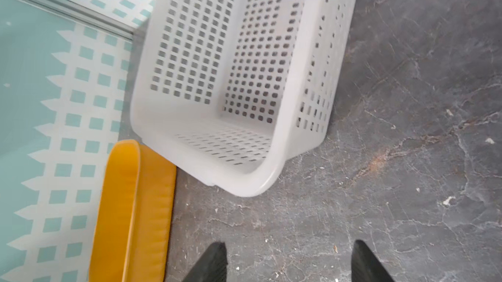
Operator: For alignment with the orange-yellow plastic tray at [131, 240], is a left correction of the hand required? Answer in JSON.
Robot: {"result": true}
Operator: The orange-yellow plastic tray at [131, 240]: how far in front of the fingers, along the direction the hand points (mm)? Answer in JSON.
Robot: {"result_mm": 178}
